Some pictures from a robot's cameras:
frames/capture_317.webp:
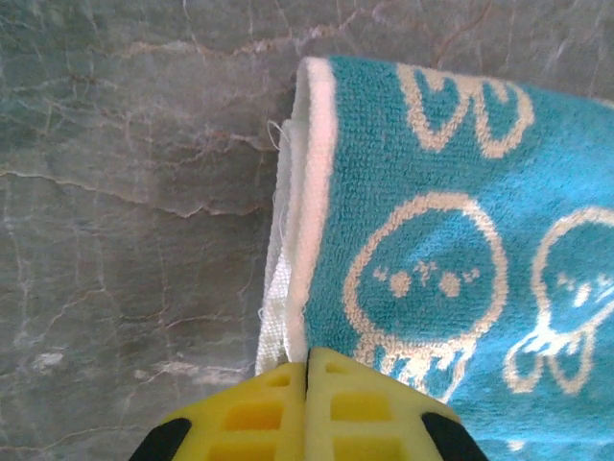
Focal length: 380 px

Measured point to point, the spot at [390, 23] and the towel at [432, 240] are 6.4 centimeters apart.
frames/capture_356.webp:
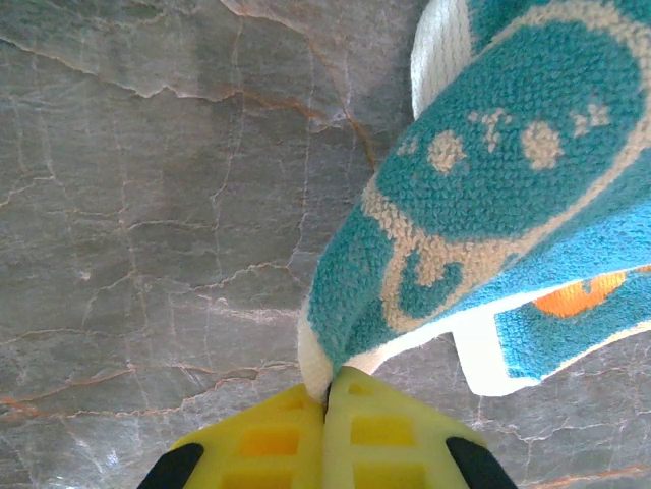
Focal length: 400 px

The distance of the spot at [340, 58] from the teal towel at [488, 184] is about 4.6 centimeters.
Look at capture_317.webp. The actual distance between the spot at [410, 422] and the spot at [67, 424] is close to 10.0 centimeters.
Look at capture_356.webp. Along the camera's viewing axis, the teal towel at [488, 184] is 7.7 centimeters out.
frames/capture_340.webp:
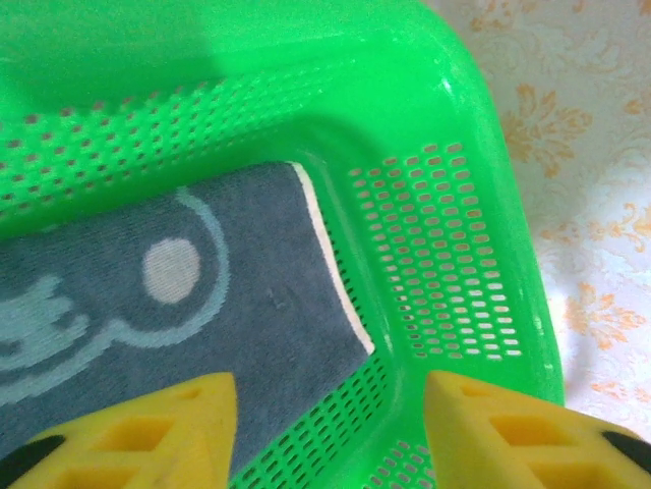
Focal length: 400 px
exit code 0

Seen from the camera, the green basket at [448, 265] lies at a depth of 22.1 centimeters.
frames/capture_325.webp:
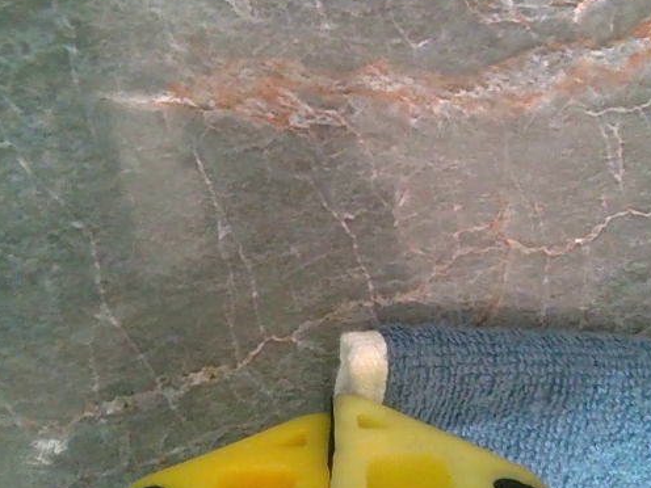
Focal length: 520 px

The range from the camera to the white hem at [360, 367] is 9.0 centimeters.
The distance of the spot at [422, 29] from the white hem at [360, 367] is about 5.9 centimeters.
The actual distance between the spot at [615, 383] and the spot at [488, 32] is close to 6.7 centimeters.
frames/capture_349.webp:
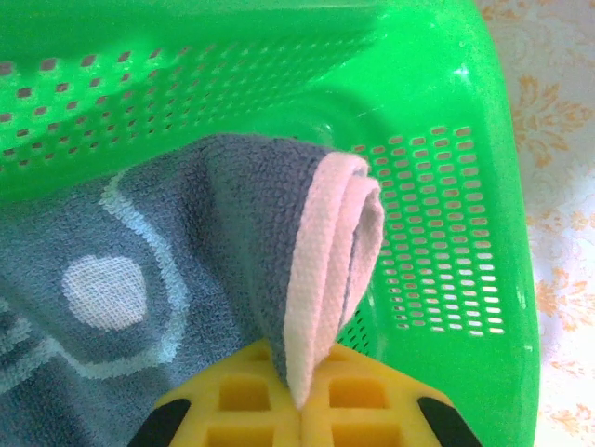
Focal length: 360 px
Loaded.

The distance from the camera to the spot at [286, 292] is 6.8 centimeters.
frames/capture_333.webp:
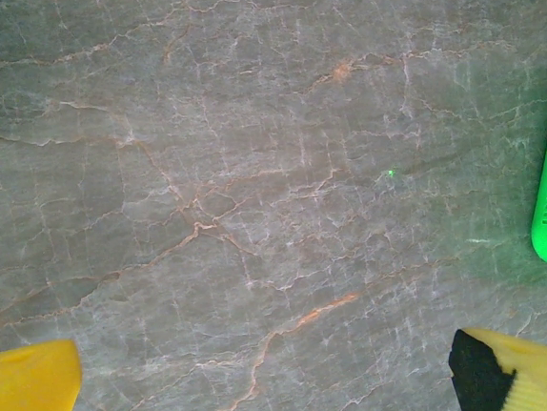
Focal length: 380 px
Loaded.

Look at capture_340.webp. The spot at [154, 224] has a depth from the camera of 16.0 centimeters.
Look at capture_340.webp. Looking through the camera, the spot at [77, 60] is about 8.5 centimeters away.
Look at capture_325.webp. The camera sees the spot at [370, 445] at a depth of 7.4 centimeters.
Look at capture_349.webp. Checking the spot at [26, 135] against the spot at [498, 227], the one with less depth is the spot at [26, 135].
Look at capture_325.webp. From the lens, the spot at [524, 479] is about 6.5 centimeters away.
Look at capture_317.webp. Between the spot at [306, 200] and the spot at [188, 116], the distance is 4.0 centimeters.
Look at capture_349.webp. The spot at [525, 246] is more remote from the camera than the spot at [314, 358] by 11.8 centimeters.
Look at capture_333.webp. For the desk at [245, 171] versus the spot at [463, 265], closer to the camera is the desk at [245, 171].
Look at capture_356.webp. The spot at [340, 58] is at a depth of 9.4 centimeters.
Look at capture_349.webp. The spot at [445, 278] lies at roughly 22.1 centimeters from the camera.
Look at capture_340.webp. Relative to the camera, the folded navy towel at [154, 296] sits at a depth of 16.4 centimeters.
